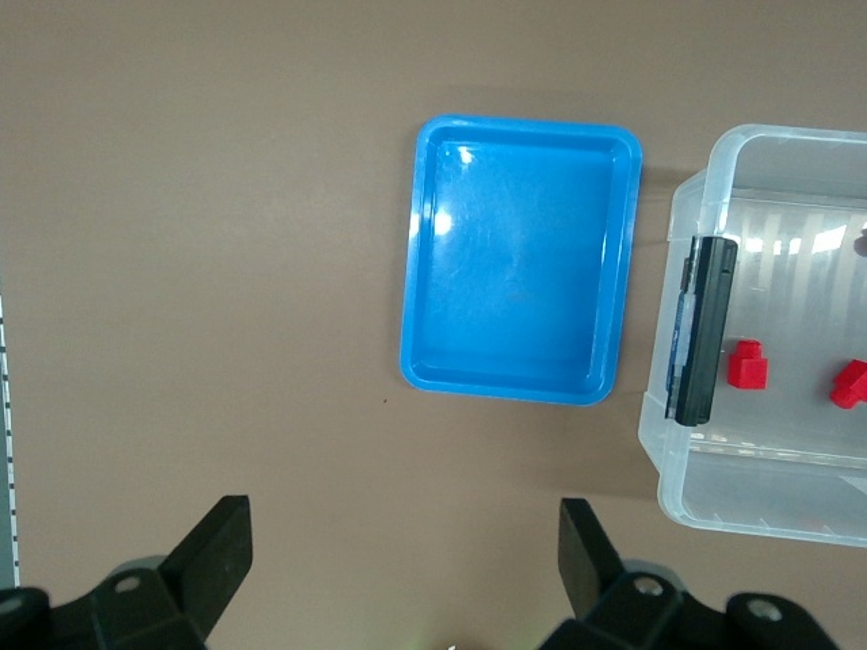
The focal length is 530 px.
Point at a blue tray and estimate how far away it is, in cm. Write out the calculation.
Pixel: (522, 220)
Endpoints: (506, 396), (532, 120)
Size in pixels = √((532 - 506)² + (396 - 120)²) = 277 px
True size ≈ 33.1 cm
Distance from the camera = focal length × true size / size in pixels = 530 × 33.1 / 277 = 63.3 cm
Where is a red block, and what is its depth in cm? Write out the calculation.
Pixel: (748, 366)
Endpoints: (747, 340), (747, 389)
Size in pixels = 389 - 340 = 49 px
True size ≈ 5.8 cm
Distance from the camera = focal length × true size / size in pixels = 530 × 5.8 / 49 = 62.7 cm
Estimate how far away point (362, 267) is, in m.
0.670
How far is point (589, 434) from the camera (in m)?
0.681
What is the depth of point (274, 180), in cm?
66.3
